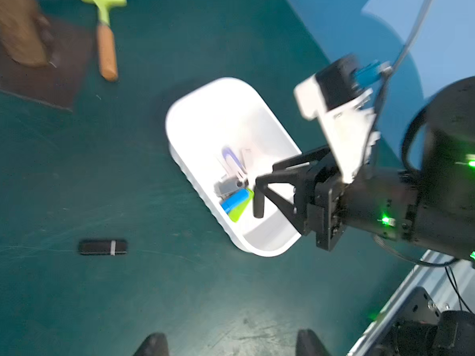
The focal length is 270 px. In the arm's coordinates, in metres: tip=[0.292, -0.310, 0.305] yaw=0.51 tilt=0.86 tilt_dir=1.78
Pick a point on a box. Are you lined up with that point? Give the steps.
Box: at (208, 110)
Going straight down, the gripper lands at: (164, 288)
Offset right in the image ≈ 0.048 m
Offset up in the image ≈ 0.255 m
Image right, in the arm's axes = (cos(yaw), sin(yaw)) = (cos(0.51), sin(0.51)) = (0.873, 0.488)
Image up, in the arm's axes = (-sin(yaw), cos(yaw)) = (-0.488, 0.873)
Move = offset right × image right + offset up × image up = 0.048 × (0.873, 0.488) + 0.255 × (-0.488, 0.873) = (-0.083, 0.246) m
Goal = tip + move = (0.292, -0.310) + (-0.083, 0.246) = (0.209, -0.064) m
Length of the move = √((-0.083)² + 0.246²) = 0.260 m
Lined up (within 0.02 m)? 0.260 ≥ 0.02, so no
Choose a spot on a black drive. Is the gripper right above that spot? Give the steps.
Black drive: at (103, 248)
Going straight down, the gripper lands at: (164, 288)
Offset right in the image ≈ -0.081 m
Offset up in the image ≈ 0.046 m
Image right, in the arm's axes = (cos(yaw), sin(yaw)) = (cos(0.51), sin(0.51)) = (0.873, 0.488)
Image up, in the arm's axes = (-sin(yaw), cos(yaw)) = (-0.488, 0.873)
Move = offset right × image right + offset up × image up = -0.081 × (0.873, 0.488) + 0.046 × (-0.488, 0.873) = (-0.093, 0.001) m
Goal = tip + move = (0.292, -0.310) + (-0.093, 0.001) = (0.199, -0.309) m
Length of the move = √((-0.093)² + 0.001²) = 0.093 m
Lined up (within 0.02 m)? 0.093 ≥ 0.02, so no
